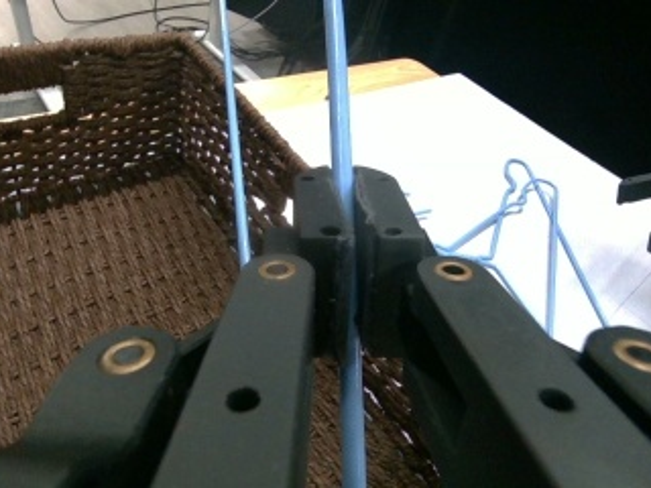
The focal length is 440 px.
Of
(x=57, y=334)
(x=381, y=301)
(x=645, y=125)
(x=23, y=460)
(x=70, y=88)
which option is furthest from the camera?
(x=645, y=125)

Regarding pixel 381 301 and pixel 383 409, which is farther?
pixel 383 409

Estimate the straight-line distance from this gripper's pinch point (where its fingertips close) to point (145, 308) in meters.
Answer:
0.227

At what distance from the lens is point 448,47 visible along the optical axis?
58.42 inches

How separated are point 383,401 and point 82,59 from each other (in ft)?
0.979

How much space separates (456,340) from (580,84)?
1345 millimetres

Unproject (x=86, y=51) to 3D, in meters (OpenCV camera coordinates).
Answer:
(-0.160, -0.129, 0.289)

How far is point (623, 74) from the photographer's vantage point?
108.1 cm

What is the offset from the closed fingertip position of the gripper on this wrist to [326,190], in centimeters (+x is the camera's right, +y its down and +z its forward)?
(-0.1, -0.9, 0.1)

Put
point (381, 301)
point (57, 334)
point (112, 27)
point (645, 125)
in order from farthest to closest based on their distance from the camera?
point (112, 27) > point (645, 125) > point (57, 334) > point (381, 301)

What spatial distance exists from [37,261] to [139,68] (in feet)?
0.513

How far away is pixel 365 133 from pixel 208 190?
0.773ft

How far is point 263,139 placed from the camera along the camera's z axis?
28.8 centimetres

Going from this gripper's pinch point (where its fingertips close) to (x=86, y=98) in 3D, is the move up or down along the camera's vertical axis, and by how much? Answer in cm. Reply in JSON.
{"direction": "up", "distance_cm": 9.9}

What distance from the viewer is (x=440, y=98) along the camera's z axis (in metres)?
0.655

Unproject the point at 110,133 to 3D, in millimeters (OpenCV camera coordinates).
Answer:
(-169, -87, 340)

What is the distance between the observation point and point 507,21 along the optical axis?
1301 mm

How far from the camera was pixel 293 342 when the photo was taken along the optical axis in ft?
0.205

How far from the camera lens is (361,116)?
557 mm

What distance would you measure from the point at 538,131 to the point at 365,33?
1.152 metres

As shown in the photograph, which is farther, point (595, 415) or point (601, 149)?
point (601, 149)

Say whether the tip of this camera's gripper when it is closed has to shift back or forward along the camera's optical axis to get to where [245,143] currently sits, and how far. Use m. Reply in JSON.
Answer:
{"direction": "forward", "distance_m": 0.196}

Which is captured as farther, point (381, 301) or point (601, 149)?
point (601, 149)

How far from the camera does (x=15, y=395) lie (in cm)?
23.6

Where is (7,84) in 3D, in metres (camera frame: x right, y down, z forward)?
(-0.200, -0.100, 0.269)

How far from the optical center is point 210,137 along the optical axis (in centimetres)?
33.9

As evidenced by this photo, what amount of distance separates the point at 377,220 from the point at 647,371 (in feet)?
0.168
